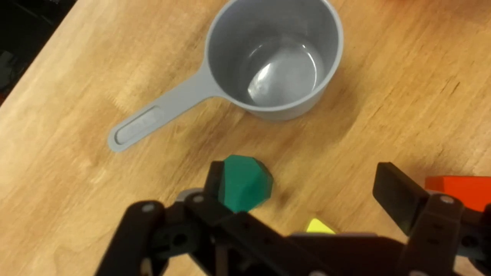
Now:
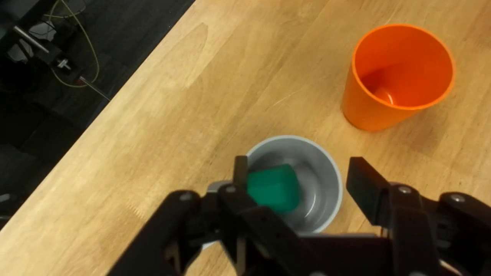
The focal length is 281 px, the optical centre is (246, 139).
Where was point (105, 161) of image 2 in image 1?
[84, 49]
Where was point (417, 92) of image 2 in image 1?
out of view
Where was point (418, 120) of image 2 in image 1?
out of view
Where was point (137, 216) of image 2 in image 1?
[116, 107]
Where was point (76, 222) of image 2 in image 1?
[56, 113]
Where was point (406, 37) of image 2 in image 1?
out of view
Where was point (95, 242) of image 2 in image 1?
[75, 132]
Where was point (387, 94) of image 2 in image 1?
out of view
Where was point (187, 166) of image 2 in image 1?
[169, 50]
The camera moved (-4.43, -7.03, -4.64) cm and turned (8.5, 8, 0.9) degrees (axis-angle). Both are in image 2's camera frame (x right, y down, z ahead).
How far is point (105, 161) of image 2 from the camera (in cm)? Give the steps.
Match in image 1: (84, 49)
Lens distortion: small
Without the rotation = (84, 49) rotated by (-8.5, -8, -0.9) degrees = (33, 90)
Disparity in x = 33 − 105 = -72 px
Pixels from centre = 33 − 246 = -213 px
Depth = (focal length × move right − pixels from centre × move ahead) / disparity = (281 × (-4.43) − (-213) × (-4.64)) / (-72) = (-1244.83 − 988.32) / (-72) = -2233.15 / (-72) = 31.0 cm
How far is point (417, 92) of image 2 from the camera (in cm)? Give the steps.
Match in image 1: out of view, so can't triangulate
Depth by eye ≈ 26.0 cm
